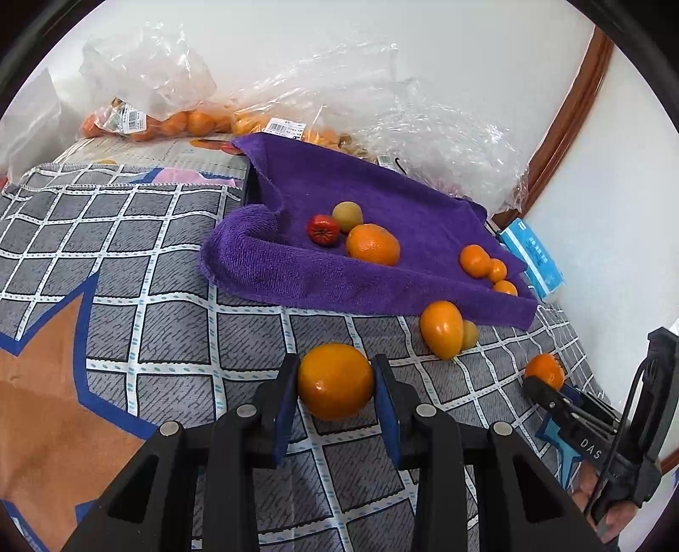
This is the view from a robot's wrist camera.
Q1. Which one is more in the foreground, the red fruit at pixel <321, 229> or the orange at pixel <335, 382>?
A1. orange

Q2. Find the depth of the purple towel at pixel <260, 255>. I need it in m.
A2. 0.12

